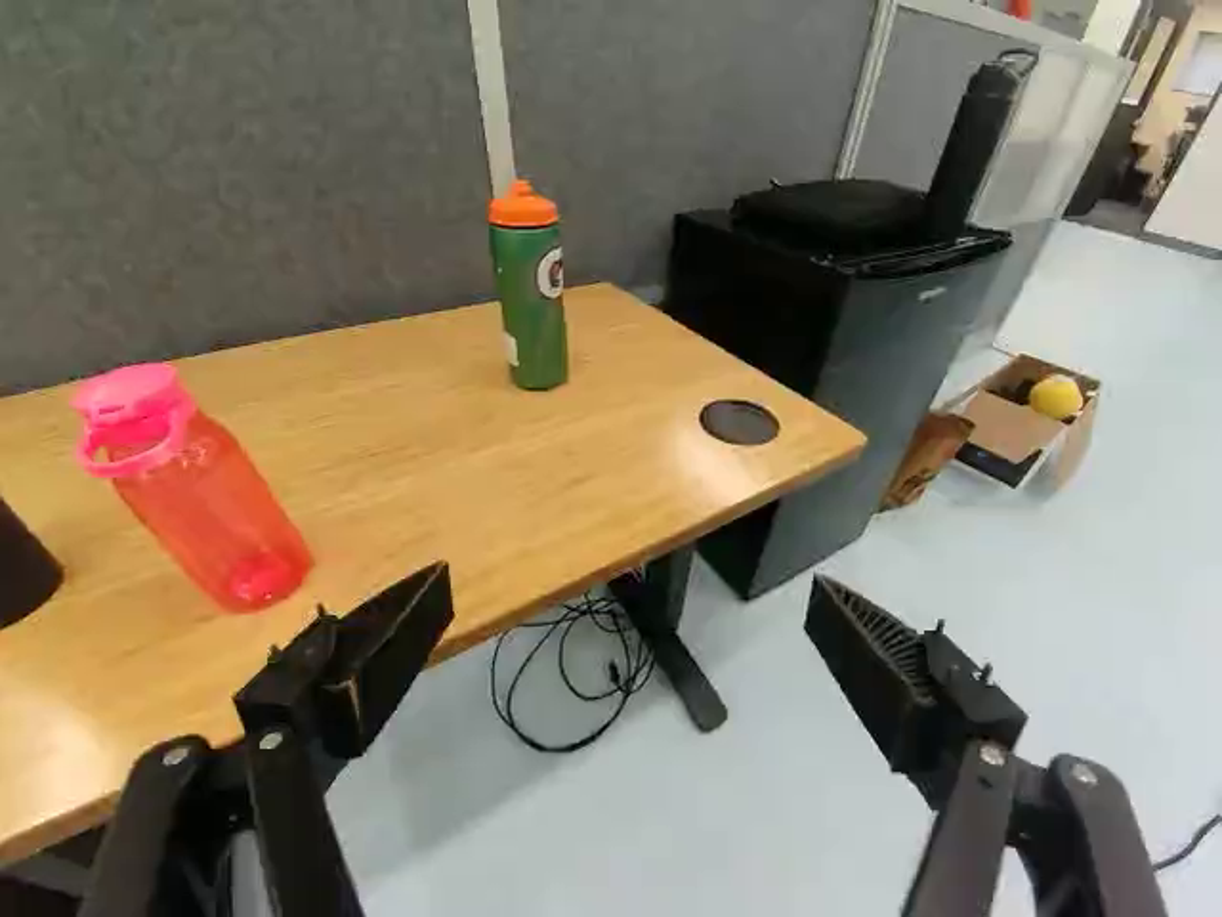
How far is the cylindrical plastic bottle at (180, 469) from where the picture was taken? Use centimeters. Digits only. 25.3
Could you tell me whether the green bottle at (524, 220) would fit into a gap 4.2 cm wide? No.
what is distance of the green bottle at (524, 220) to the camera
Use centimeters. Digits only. 45.5
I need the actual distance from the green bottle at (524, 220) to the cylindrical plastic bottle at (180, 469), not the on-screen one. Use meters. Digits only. 0.356
